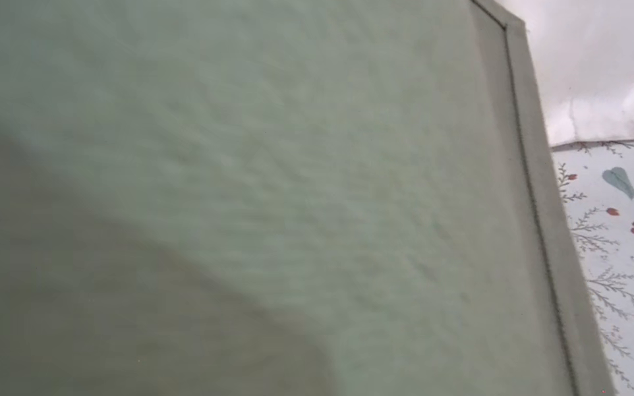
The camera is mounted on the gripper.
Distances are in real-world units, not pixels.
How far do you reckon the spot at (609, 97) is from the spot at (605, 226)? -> 0.094 m
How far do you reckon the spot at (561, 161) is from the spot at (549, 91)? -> 0.060 m
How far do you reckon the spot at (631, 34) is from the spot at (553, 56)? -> 0.050 m
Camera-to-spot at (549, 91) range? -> 0.324 m
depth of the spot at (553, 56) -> 0.305 m
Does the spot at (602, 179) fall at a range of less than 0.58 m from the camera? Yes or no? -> yes
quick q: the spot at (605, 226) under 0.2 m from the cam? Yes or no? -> no
